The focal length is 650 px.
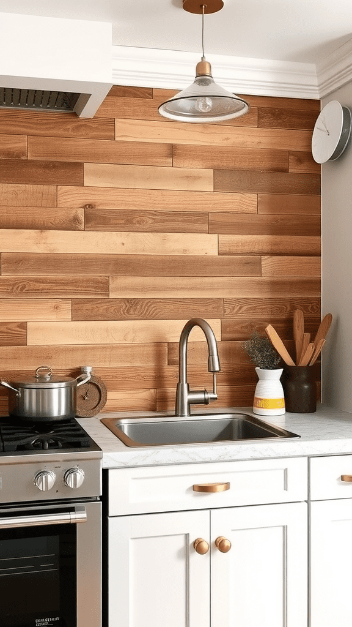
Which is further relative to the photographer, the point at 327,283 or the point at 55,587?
the point at 327,283

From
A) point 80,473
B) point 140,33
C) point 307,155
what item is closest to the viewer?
point 80,473

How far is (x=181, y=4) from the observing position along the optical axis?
214 centimetres

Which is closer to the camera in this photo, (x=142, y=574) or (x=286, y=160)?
(x=142, y=574)

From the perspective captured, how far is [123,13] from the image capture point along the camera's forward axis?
2201mm

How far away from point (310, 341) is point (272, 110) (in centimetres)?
100

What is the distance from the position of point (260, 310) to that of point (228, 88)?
3.05 feet

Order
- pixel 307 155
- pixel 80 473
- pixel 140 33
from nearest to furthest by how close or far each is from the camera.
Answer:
pixel 80 473 → pixel 140 33 → pixel 307 155

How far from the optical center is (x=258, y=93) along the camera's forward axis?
107 inches

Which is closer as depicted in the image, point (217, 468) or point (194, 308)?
point (217, 468)

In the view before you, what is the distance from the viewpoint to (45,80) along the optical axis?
85.5 inches

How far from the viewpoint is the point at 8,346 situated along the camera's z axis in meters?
2.48

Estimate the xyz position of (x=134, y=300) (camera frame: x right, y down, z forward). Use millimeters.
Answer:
(-169, -51, 2615)

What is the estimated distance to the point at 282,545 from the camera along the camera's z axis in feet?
6.87

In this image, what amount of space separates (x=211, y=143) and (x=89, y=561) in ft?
5.54

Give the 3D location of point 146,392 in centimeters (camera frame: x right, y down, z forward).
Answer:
(-12, 32, 262)

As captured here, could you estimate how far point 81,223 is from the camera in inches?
101

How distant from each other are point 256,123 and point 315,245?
0.58 meters

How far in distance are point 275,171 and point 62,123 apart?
91 cm

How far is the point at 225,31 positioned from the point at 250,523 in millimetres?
1723

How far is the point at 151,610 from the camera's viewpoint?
1.98 metres

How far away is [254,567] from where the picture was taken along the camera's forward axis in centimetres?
207

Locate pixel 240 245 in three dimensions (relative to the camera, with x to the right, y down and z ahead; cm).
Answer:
(27, -29, 273)
